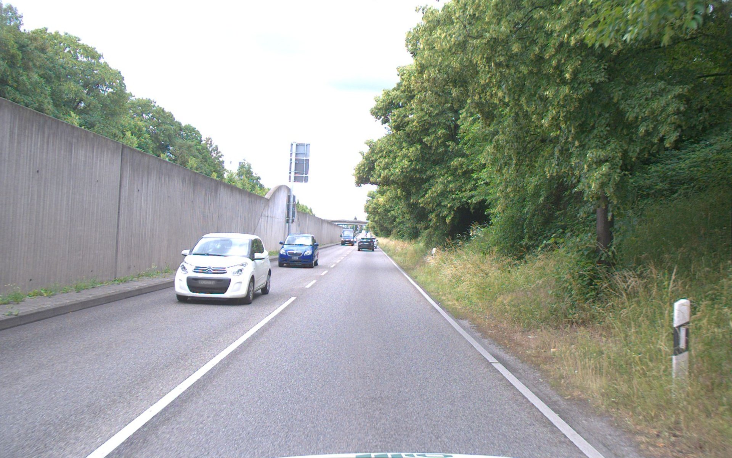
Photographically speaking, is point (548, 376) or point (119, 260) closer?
point (548, 376)

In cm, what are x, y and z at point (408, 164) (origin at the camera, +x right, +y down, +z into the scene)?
(165, -264, 2815)

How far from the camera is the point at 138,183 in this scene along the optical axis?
54.4ft

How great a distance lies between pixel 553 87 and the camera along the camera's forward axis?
27.8 ft

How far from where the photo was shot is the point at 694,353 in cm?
556

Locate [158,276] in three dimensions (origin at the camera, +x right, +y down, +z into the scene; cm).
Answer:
(-622, 143, 1790)

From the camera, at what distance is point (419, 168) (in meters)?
28.5

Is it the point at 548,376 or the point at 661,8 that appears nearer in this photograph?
the point at 661,8

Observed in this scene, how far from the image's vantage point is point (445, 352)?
8308mm

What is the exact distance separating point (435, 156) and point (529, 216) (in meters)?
12.9

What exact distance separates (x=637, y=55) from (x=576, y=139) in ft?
5.60

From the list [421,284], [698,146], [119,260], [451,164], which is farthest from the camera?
[451,164]

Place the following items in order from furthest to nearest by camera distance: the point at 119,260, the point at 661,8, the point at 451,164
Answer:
the point at 451,164 → the point at 119,260 → the point at 661,8

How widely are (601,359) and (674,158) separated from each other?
13431 mm

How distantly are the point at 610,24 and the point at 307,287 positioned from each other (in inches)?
587

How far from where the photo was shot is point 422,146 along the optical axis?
99.9ft

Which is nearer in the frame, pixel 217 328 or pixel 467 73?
pixel 217 328

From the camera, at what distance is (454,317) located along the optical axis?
12196mm

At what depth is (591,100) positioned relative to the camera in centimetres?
889

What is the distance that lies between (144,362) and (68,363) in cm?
80

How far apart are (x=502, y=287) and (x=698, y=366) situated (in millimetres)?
7828

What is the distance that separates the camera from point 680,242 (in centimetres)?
1148

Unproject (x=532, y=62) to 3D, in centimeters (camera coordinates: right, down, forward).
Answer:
(230, -222, 881)
